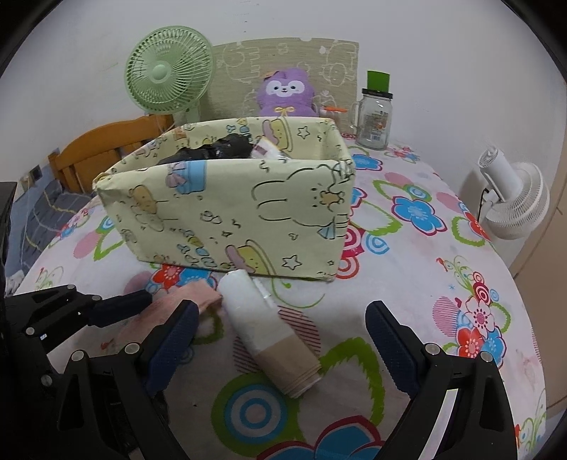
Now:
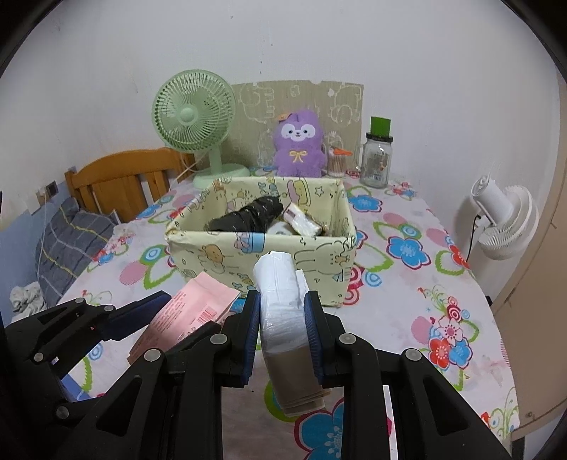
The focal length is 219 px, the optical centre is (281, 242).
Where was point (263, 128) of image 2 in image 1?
[247, 89]
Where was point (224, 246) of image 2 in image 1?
[154, 185]
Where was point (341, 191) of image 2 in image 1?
[331, 126]
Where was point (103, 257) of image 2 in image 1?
[65, 231]
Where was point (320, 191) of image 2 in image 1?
[304, 133]
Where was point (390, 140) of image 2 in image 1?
[389, 96]
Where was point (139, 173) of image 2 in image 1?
[119, 146]
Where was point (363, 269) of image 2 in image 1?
[363, 231]
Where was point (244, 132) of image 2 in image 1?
[226, 94]
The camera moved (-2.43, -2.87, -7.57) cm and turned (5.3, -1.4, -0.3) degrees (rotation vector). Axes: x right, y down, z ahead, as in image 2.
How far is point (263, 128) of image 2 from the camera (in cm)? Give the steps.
Same point in image 1: (247, 89)
Lens distortion: too large to triangulate
Depth by eye ≈ 61.1 cm
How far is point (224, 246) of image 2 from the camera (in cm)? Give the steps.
Same point in image 1: (154, 185)
Lens distortion: too large to triangulate
Depth by eye ≈ 19.8 cm
